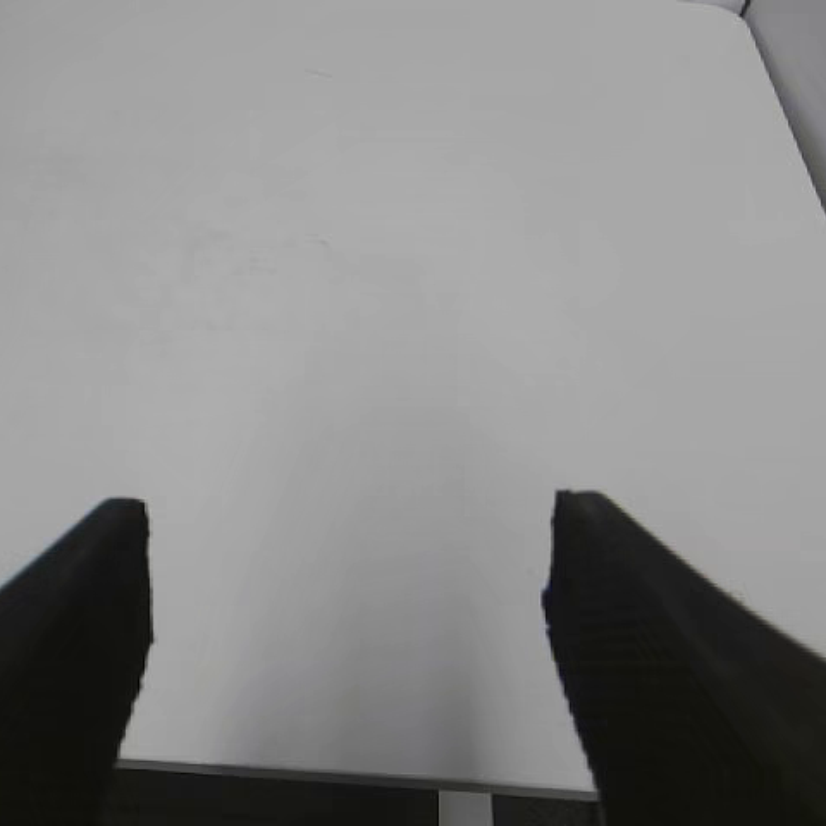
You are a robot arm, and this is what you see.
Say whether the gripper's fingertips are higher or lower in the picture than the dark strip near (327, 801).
higher
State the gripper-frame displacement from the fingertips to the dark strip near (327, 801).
0.9cm to the left; 21.3cm down; 13.5cm forward
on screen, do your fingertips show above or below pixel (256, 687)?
above
